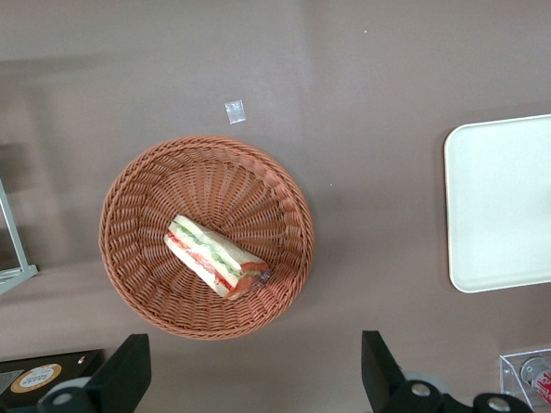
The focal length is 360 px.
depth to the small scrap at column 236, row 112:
0.52 m
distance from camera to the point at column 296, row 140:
0.53 m
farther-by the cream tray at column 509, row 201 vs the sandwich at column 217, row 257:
0.09 m
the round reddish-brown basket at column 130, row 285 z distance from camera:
0.52 m
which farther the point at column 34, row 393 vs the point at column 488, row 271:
the point at column 488, row 271
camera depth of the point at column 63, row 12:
0.50 m
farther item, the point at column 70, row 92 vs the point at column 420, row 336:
the point at column 420, row 336
